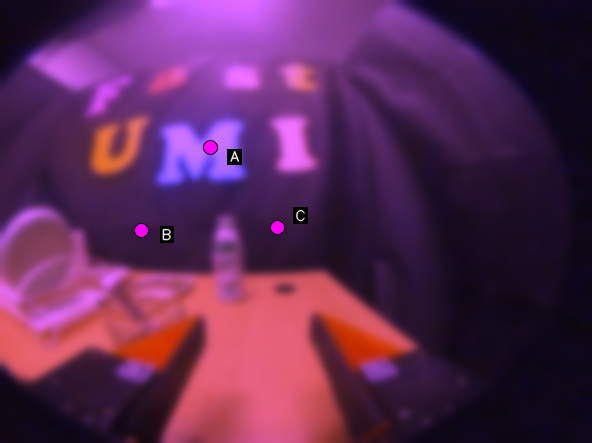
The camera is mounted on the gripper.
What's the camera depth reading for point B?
65.2 cm.
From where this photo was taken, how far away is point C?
78.6 cm.
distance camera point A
76.7 cm.
